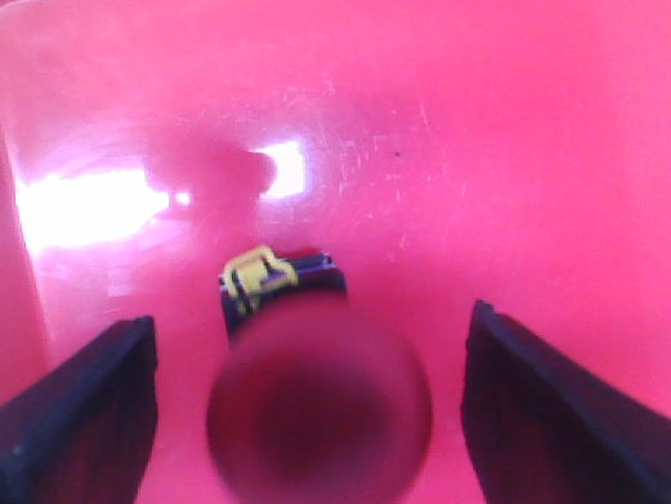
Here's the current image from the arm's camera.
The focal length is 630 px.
Looking through the camera, pixel column 119, row 464 is about 0.098 metres away.
Looking through the camera, pixel column 571, row 266 is about 0.192 metres away.
Looking through the camera, pixel column 44, row 459 is about 0.074 metres away.
